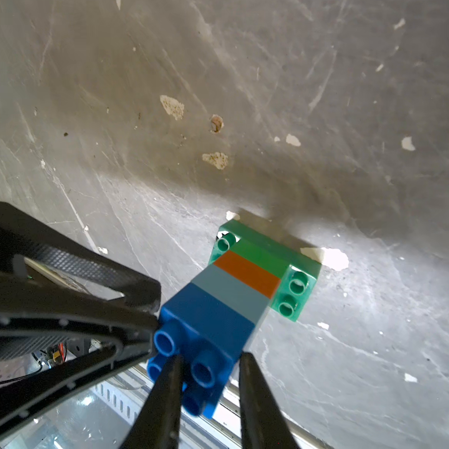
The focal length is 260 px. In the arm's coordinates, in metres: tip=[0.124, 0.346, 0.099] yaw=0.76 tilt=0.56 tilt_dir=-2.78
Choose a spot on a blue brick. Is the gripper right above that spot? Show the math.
Blue brick: pixel (203, 331)
Where the gripper would land: (206, 367)
Gap right in the picture ≈ -0.001 m
Gap up in the picture ≈ 0.015 m
Picture right, in the arm's axes = (cos(yaw), sin(yaw)) = (cos(0.76), sin(0.76)) = (0.725, 0.689)
Picture up, in the arm's axes = (-sin(yaw), cos(yaw)) = (-0.689, 0.725)
Move = gap right * picture right + gap up * picture up = -0.001 * (0.725, 0.689) + 0.015 * (-0.689, 0.725) = (-0.011, 0.010) m
New position = tip + move = (0.124, 0.346) + (-0.011, 0.010) = (0.113, 0.356) m
Length of the move = sqrt((-0.011)^2 + 0.010^2) = 0.015 m
Lined up (within 0.02 m)? 0.015 < 0.02, so yes
